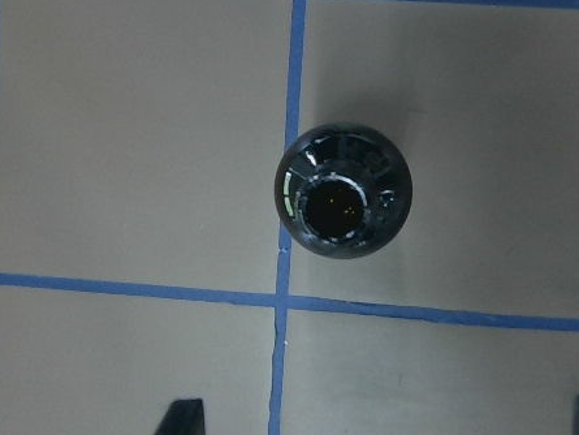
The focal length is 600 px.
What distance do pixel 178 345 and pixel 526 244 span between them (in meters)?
0.281

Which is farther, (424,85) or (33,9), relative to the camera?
(33,9)

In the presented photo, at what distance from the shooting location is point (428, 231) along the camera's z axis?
454 mm

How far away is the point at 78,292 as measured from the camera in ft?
1.626

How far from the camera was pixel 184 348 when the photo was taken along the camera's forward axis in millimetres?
488

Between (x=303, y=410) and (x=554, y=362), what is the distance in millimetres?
198

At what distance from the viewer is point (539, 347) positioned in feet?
1.480

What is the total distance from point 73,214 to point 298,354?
0.208m

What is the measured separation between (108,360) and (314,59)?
0.942ft

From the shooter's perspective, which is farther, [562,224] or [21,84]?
[21,84]

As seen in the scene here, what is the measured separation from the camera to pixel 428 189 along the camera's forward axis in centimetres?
45.0

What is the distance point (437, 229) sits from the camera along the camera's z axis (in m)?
0.453

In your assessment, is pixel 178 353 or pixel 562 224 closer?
pixel 562 224

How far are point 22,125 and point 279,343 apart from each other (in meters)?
0.263

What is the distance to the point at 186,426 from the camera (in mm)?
136

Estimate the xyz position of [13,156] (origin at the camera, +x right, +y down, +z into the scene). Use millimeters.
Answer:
(-216, -48, 491)

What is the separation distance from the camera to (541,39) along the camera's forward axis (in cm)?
42.8

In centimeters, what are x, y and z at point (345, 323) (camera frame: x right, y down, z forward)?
(4.4, 8.2, 46.9)

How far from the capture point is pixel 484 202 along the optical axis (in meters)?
0.446

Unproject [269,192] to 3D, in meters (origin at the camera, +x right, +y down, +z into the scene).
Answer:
(-0.015, -0.020, 0.467)

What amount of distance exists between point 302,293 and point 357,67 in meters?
0.179
